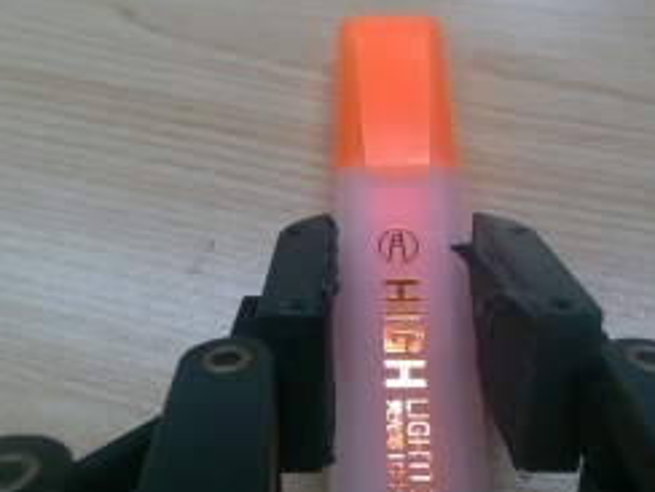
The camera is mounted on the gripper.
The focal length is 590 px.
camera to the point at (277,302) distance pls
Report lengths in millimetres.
73 mm

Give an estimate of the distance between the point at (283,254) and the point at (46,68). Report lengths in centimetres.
10.0 cm

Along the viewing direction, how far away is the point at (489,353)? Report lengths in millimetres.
80 mm

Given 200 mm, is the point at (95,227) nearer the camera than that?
yes

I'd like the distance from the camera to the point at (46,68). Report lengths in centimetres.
14.7 cm

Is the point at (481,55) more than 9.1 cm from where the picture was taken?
yes

